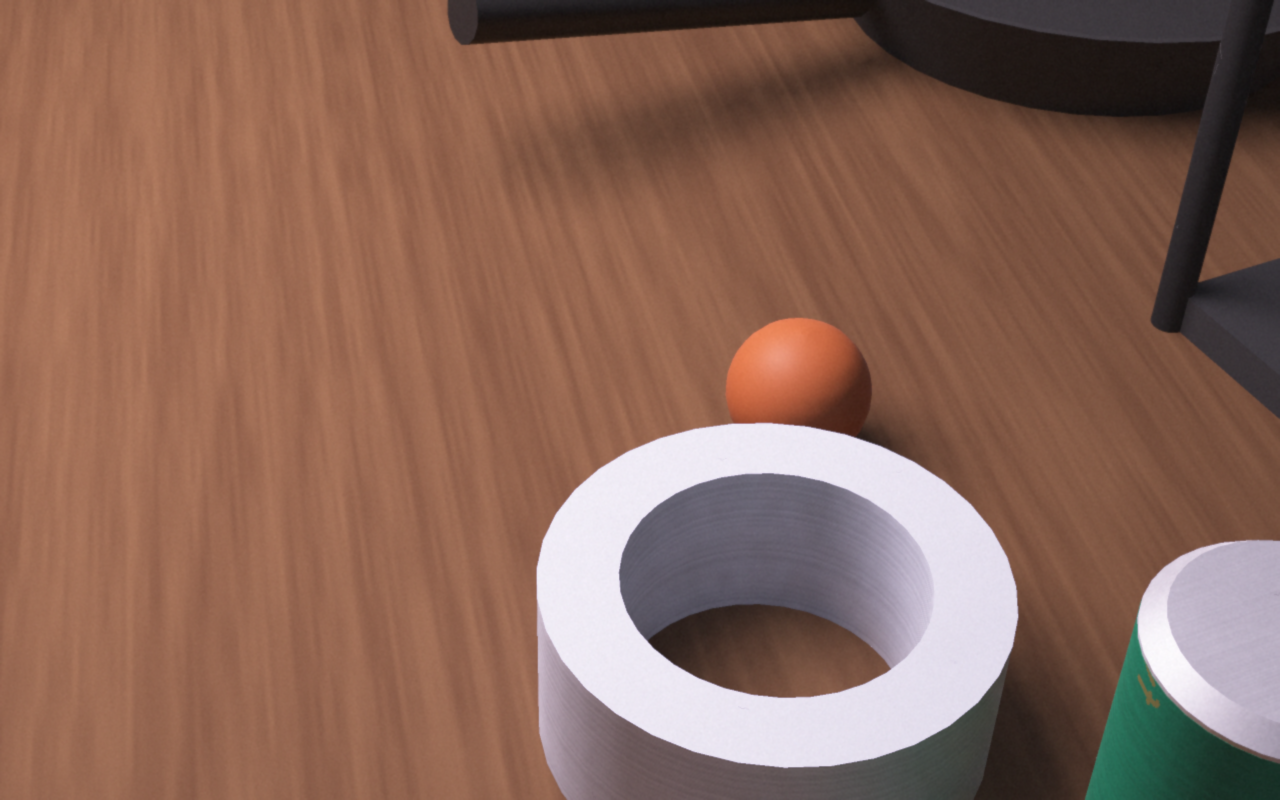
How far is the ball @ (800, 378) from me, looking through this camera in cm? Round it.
Around 52 centimetres.
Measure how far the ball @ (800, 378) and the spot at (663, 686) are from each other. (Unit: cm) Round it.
Around 13 centimetres.
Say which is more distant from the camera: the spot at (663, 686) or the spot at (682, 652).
The spot at (682, 652).
